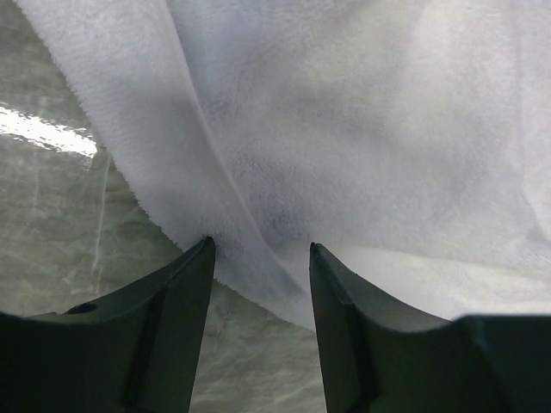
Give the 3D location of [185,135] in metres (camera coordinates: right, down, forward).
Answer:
(-0.034, -0.028, 0.129)

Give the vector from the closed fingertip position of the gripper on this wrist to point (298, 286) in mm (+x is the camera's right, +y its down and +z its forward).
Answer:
(18, 23, 27)

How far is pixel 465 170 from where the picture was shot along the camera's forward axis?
6.80 inches

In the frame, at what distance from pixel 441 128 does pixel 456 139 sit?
1.2 cm

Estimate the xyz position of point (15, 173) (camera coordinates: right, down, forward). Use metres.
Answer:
(-0.092, -0.013, 0.119)

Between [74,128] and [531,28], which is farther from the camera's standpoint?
[531,28]

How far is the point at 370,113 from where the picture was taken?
14.4 centimetres

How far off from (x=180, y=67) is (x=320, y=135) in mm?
61

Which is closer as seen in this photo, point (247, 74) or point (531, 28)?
point (247, 74)

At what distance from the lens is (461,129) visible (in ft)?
0.530

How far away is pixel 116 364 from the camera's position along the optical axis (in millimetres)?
61

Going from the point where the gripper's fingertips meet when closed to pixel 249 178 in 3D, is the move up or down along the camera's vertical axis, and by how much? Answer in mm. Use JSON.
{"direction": "up", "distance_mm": 31}

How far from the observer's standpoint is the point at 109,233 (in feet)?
0.454

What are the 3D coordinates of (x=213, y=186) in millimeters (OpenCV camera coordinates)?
(-25, -9, 140)

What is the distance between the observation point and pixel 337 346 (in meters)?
0.084

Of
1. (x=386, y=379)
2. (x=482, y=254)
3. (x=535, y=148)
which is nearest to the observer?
(x=386, y=379)

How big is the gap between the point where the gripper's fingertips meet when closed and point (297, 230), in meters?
0.022

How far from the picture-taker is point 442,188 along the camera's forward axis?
17.3cm

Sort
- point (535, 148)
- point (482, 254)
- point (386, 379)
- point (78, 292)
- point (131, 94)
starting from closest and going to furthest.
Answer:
point (386, 379)
point (131, 94)
point (78, 292)
point (535, 148)
point (482, 254)

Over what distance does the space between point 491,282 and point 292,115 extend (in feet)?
0.573

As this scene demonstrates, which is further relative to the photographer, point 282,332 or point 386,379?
point 282,332

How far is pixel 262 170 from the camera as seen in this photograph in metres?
0.144

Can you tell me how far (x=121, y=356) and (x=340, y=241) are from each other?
0.408 feet

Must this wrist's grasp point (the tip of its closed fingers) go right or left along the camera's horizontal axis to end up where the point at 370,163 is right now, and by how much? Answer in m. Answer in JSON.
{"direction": "right", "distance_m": 0.050}

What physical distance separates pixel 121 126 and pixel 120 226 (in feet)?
0.137

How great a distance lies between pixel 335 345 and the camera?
87 millimetres

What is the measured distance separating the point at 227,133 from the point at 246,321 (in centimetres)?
10.2
